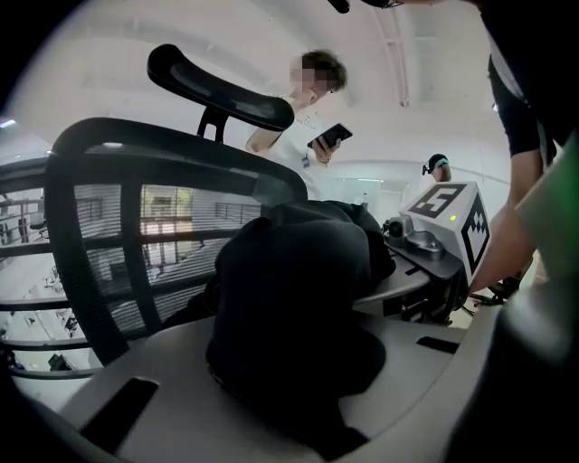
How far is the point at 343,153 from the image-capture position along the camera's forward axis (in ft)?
9.067

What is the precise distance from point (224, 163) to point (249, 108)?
6.41 inches

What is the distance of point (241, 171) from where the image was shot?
0.289m

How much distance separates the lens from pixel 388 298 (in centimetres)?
8.3

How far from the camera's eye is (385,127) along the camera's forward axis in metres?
2.047

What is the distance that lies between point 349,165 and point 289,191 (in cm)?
323.2

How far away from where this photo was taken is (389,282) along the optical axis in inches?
3.65

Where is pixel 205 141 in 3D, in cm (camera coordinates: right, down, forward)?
(-16.5, -17.5, 21.2)

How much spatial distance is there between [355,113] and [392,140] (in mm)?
1049

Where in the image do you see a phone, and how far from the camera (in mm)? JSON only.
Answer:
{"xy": [328, 136], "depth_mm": 413}

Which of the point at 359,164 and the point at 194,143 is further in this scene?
the point at 359,164

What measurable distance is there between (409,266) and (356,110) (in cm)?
379.0

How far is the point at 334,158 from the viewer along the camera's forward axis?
2929 mm

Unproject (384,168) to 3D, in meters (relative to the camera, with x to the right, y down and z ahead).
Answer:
(2.116, -1.408, 2.554)

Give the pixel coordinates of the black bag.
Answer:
(298, 308)

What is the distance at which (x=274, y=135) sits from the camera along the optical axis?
19.05 inches

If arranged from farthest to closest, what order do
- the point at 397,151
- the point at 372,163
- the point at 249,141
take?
the point at 372,163, the point at 397,151, the point at 249,141

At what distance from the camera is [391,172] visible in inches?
102.31

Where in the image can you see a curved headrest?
(222, 86)

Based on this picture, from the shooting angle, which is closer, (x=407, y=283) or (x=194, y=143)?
(x=407, y=283)
